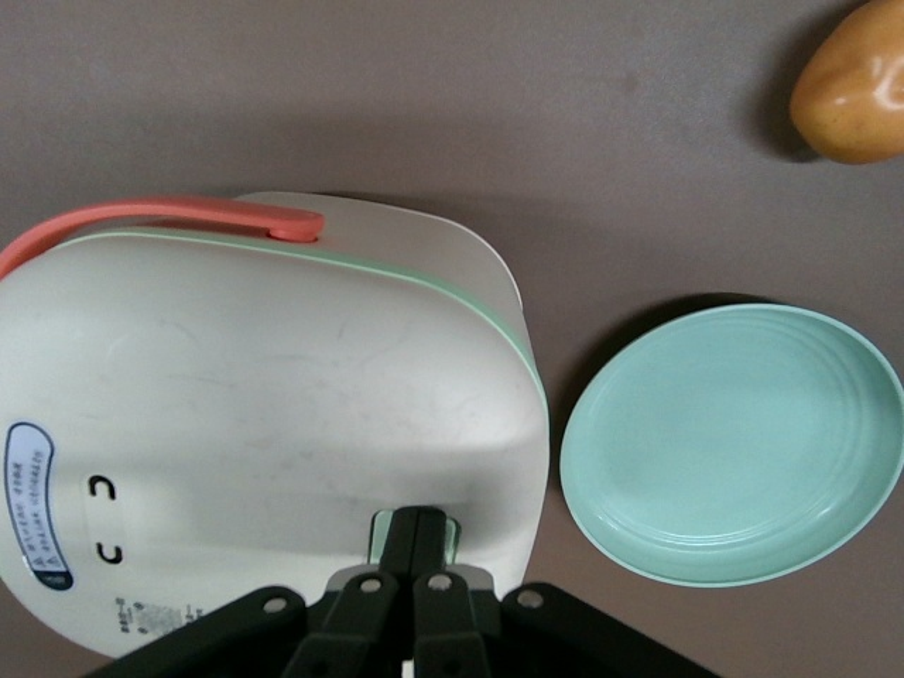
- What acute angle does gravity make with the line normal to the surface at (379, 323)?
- 50 deg
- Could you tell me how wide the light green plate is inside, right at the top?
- 7.3 inches
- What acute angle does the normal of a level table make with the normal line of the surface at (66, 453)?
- 2 deg
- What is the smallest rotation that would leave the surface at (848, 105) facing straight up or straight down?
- 30 deg
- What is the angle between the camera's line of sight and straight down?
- 22 deg
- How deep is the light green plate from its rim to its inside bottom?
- 0.7 inches
